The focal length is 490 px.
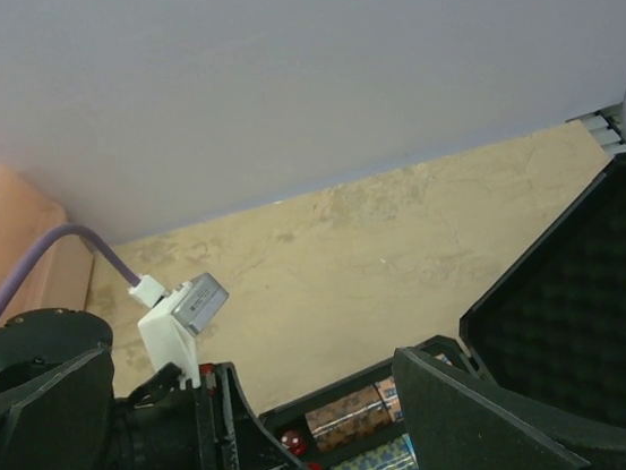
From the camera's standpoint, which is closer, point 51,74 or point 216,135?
point 51,74

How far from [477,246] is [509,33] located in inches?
9.63

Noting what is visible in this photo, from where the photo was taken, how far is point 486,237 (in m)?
0.592

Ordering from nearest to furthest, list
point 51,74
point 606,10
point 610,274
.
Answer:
1. point 610,274
2. point 51,74
3. point 606,10

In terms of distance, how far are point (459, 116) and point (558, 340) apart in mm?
340

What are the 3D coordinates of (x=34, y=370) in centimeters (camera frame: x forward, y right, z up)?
(21.4, -12.9, -6.3)

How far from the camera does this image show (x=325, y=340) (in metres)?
0.559

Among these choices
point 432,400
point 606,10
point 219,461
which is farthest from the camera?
point 606,10

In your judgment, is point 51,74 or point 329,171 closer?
point 51,74

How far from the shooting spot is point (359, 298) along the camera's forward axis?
58.3 cm

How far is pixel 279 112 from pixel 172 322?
1.211ft

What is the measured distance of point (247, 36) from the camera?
0.534 m

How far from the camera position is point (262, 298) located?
615 millimetres

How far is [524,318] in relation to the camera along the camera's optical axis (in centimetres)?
43.8

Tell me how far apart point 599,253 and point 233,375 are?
28.8 cm

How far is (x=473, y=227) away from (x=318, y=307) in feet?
0.679

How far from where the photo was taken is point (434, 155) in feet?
2.266

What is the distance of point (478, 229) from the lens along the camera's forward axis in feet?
1.972

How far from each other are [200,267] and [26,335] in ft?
1.444

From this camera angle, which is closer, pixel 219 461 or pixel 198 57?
pixel 219 461

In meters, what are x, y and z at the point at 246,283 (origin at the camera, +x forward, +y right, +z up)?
(0.634, -0.088, -0.063)

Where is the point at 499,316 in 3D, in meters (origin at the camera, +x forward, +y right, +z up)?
(0.456, 0.165, -0.073)

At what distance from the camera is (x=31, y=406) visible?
86mm
